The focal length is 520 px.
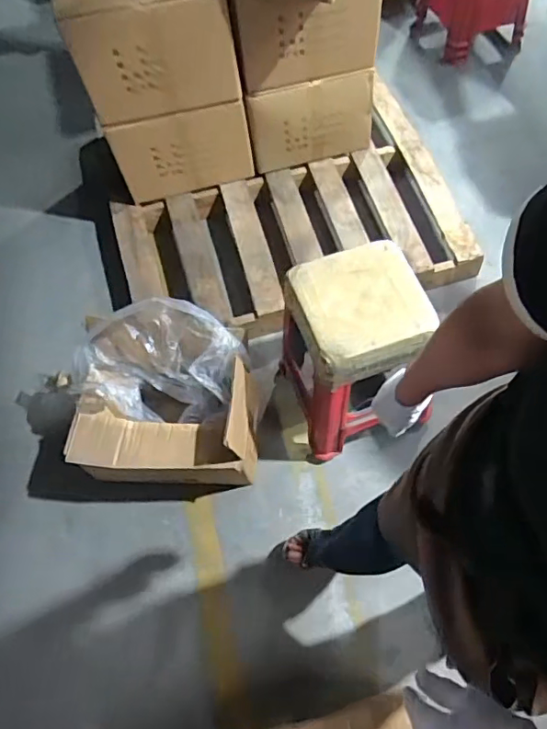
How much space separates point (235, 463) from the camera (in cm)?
132.5

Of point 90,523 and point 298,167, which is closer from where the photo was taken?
point 90,523

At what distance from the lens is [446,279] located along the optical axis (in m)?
1.757

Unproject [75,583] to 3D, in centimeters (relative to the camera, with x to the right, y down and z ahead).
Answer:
(-52.6, 59.4, 147.2)

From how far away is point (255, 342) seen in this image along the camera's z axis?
1.772 m

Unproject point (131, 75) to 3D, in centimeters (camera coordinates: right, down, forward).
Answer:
(-40.5, -84.7, 163.7)

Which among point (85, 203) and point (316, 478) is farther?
point (85, 203)

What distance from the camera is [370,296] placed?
1172mm

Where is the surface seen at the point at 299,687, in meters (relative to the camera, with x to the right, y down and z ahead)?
(0.067, 0.791, 1.253)

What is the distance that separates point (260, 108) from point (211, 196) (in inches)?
14.23

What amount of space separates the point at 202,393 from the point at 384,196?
3.374 feet

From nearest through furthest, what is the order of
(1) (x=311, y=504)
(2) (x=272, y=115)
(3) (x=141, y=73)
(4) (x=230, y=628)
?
1. (4) (x=230, y=628)
2. (1) (x=311, y=504)
3. (3) (x=141, y=73)
4. (2) (x=272, y=115)

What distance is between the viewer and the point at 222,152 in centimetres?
190.9

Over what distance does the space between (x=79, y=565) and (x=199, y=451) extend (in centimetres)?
49.6

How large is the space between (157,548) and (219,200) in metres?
1.268

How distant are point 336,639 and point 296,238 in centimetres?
133.2

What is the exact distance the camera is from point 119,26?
1.520m

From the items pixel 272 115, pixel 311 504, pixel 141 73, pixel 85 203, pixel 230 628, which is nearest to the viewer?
pixel 230 628

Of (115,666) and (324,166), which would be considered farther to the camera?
(324,166)

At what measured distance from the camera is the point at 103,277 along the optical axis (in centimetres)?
235.8

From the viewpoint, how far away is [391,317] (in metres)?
1.160

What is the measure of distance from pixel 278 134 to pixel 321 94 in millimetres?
201

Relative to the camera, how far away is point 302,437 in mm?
1561
